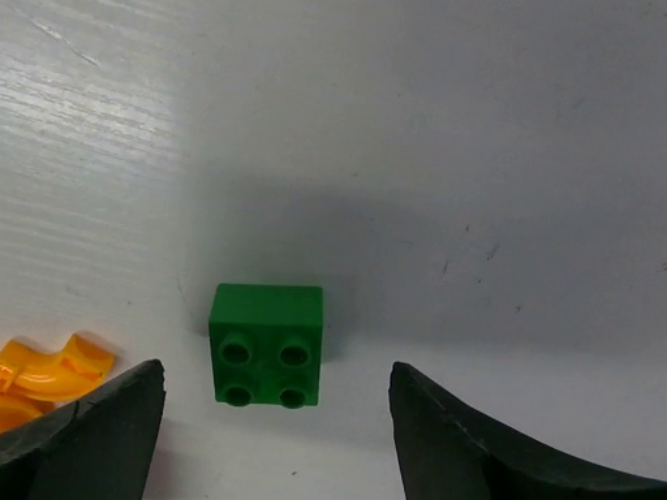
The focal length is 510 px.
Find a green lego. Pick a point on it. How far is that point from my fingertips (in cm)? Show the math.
Where the fingertips would meet: pixel (274, 373), depth ~ 14.9 cm
Green lego: pixel (266, 328), depth ~ 14.0 cm
Forward = object depth - fingertip depth = 14.0 - 14.9 = -0.9 cm
Right of the fingertips ~ -0.2 cm
Down from the fingertips ~ -1.3 cm
Distance = sqrt(forward**2 + right**2 + down**2) = sqrt((-0.9)**2 + (-0.2)**2 + (-1.3)**2) = 1.6 cm
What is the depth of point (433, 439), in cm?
9.9
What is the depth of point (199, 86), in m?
0.122
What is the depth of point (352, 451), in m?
0.198
